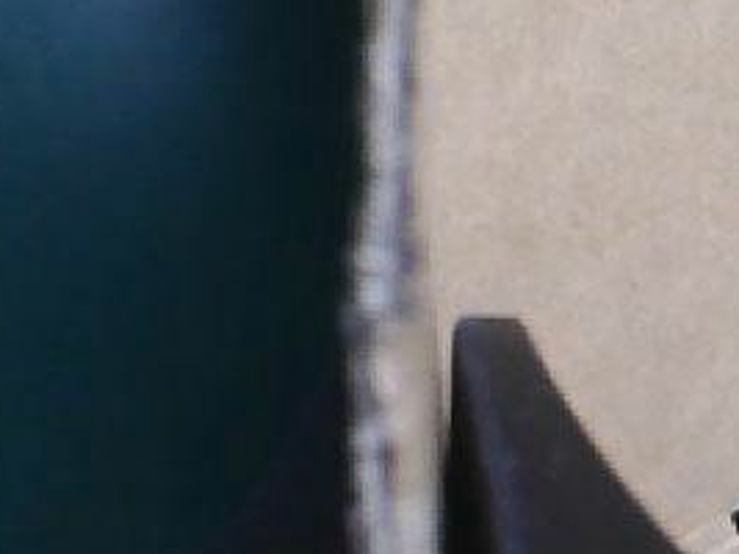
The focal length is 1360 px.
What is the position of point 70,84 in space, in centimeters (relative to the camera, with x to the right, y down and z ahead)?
(-5.3, -3.4, 24.5)

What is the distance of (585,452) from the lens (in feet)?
0.312

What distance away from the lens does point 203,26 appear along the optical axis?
0.246 meters

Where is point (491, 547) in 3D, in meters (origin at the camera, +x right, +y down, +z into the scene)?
(0.007, 0.016, 0.087)

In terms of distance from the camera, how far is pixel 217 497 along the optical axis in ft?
0.859

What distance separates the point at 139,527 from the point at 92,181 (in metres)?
0.063

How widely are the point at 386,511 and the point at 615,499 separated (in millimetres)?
15

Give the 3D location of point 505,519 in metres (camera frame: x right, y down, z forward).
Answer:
(0.008, 0.015, 0.087)

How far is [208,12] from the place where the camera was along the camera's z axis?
246mm

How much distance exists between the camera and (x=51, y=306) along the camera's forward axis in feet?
0.826

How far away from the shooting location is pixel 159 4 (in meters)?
0.244

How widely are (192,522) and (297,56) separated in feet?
0.285

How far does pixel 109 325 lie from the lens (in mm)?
254

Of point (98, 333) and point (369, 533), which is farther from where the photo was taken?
point (98, 333)

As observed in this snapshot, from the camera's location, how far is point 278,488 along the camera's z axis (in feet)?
0.300

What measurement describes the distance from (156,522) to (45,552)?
0.78 inches

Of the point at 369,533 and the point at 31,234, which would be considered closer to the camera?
the point at 369,533

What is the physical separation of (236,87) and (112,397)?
0.197 ft

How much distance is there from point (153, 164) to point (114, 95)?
14 mm

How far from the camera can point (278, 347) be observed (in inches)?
10.18
